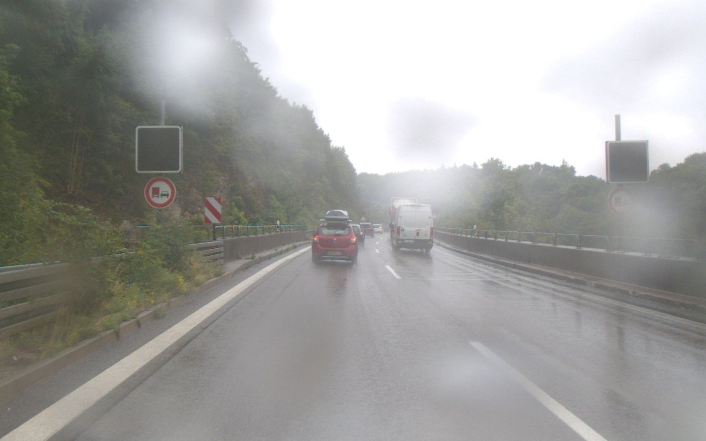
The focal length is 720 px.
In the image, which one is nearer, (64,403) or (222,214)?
(64,403)

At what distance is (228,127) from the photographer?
701 inches

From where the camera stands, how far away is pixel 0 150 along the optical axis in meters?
14.1

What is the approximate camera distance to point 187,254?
697 inches

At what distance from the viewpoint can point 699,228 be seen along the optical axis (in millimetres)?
18789

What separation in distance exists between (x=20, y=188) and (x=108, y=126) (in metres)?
2.63

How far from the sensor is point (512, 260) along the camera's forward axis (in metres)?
20.1

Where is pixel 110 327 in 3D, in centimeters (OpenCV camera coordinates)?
(-309, 130, 920)

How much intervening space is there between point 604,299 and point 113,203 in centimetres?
1291

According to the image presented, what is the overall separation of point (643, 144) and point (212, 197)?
12.9 metres

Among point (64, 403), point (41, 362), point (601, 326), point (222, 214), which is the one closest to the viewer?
point (64, 403)

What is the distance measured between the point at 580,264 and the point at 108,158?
1250cm

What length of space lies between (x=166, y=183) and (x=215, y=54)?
322cm

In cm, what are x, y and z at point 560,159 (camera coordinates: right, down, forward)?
(567, -158, 1985)

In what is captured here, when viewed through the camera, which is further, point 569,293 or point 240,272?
point 569,293

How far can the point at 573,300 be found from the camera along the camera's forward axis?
19594mm

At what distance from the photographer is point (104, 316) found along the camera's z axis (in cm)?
955

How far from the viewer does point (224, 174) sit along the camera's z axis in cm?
1787

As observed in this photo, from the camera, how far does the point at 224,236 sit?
17.8 metres

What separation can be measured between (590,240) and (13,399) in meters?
16.4

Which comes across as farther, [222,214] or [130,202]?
[222,214]

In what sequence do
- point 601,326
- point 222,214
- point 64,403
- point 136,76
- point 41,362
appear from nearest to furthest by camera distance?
1. point 64,403
2. point 41,362
3. point 136,76
4. point 601,326
5. point 222,214

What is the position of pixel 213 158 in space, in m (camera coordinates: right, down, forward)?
(-3.42, -1.45, 17.77)
